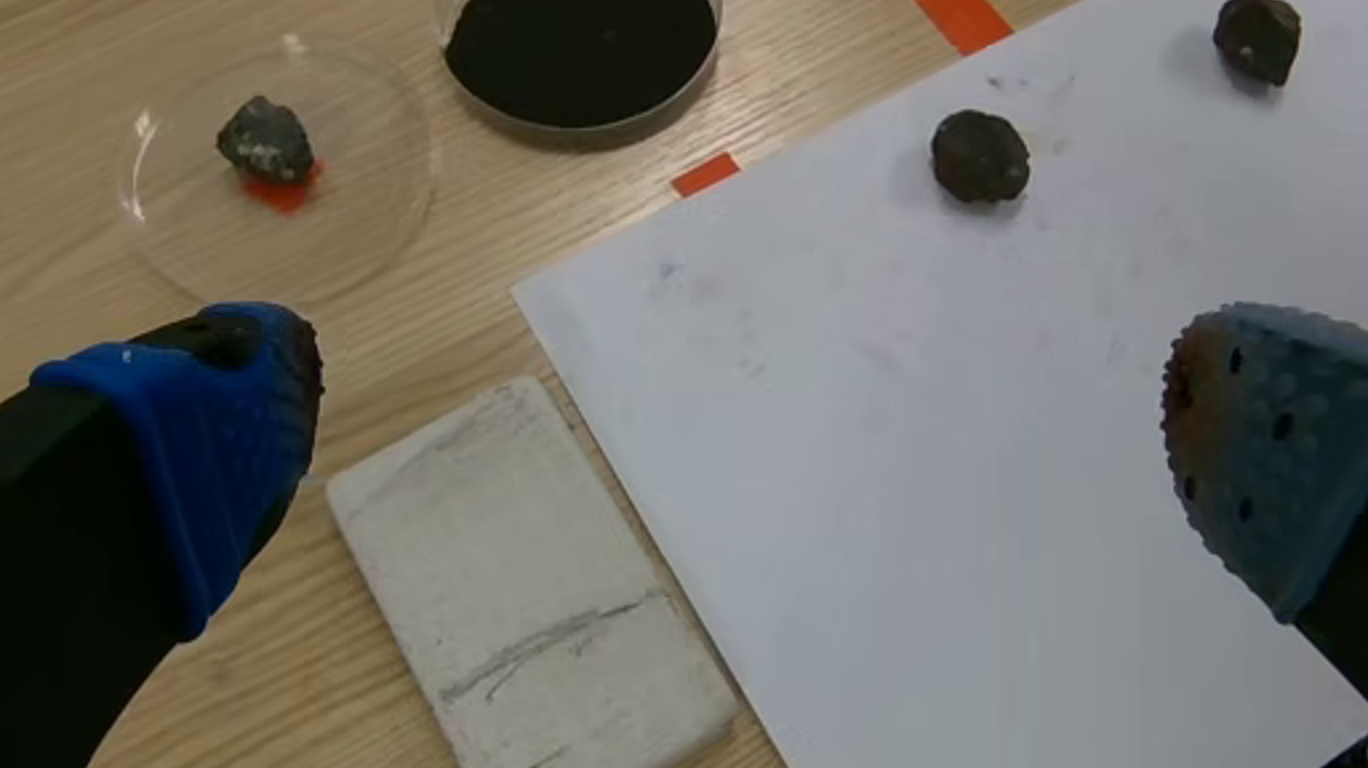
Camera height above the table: 26.5 centimeters
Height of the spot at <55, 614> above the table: 18.8 centimeters
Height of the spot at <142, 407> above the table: 18.7 centimeters
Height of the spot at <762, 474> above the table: 0.0 centimeters
